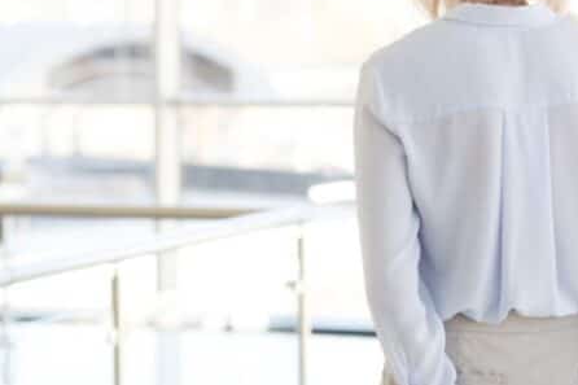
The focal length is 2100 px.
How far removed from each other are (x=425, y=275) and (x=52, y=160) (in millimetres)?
7747

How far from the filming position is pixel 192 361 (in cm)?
519

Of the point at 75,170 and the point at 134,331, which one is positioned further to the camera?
the point at 75,170

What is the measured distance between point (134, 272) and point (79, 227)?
5.81 metres

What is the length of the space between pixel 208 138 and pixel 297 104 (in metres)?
0.47

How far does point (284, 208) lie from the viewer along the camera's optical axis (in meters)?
5.40

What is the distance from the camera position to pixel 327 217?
5525 mm

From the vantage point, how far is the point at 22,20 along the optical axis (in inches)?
401

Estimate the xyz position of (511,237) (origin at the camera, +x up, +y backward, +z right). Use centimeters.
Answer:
(-5, -242, 25)

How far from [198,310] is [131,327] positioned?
1.53ft

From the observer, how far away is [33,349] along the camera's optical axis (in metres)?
4.60

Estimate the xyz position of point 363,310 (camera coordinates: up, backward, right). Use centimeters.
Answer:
(-42, -752, 27)

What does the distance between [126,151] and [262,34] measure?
0.86 meters

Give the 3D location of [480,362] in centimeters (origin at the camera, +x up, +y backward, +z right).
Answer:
(-20, -247, 22)

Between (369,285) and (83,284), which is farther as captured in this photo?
(83,284)

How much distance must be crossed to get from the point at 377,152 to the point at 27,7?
26.0 feet

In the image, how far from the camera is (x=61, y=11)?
1011 centimetres

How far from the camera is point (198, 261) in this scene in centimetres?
515

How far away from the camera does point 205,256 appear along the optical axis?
515cm

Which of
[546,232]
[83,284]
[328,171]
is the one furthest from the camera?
[328,171]

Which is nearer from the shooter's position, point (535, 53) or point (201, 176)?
point (535, 53)

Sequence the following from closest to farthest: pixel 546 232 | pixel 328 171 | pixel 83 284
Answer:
pixel 546 232 < pixel 83 284 < pixel 328 171

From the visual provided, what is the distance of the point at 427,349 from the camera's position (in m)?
2.42
